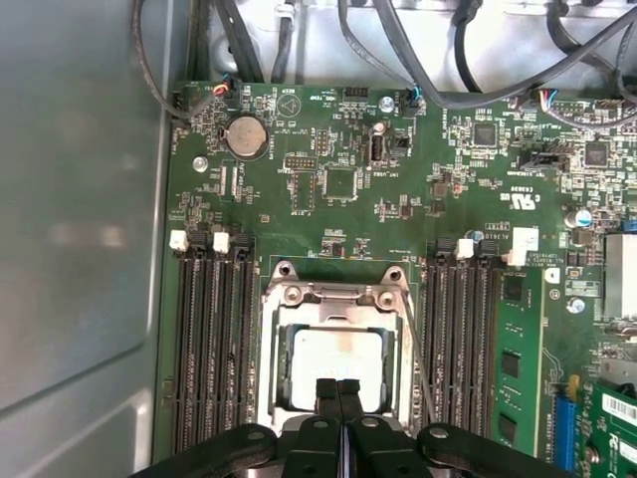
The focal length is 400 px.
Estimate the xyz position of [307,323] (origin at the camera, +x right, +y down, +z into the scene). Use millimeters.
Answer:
(-4, 39, 192)

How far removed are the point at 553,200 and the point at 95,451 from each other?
23.8cm

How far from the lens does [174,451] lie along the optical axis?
0.20 meters

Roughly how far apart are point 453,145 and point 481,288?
7.4cm

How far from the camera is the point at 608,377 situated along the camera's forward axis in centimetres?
17.2

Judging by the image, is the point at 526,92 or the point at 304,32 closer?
the point at 526,92

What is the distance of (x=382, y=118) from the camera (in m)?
0.20

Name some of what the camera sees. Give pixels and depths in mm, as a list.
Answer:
- green motherboard [338, 224]: 202 mm
- cpu cover [338, 295]: 195 mm

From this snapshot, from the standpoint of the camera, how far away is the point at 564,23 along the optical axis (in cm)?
22.0

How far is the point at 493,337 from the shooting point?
19.5 centimetres

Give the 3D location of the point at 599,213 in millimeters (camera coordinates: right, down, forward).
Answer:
(146, -15, 201)

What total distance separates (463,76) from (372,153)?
70 mm

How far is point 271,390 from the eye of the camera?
0.20 metres

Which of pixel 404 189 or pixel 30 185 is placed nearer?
pixel 30 185

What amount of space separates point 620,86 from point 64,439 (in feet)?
0.94

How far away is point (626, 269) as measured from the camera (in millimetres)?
189

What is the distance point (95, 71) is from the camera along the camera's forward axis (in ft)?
0.46

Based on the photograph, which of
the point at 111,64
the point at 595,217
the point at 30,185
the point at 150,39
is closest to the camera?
the point at 30,185
